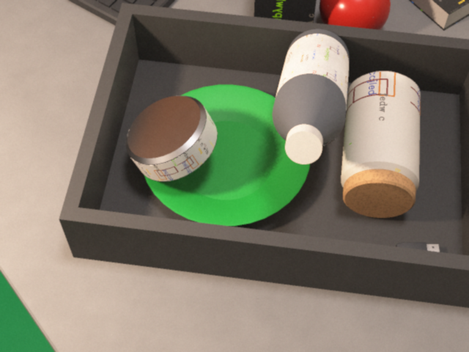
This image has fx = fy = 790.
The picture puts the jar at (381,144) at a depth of 72.9 centimeters.
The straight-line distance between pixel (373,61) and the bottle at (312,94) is 18.3 centimeters.
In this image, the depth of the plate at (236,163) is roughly 79.8 centimeters.
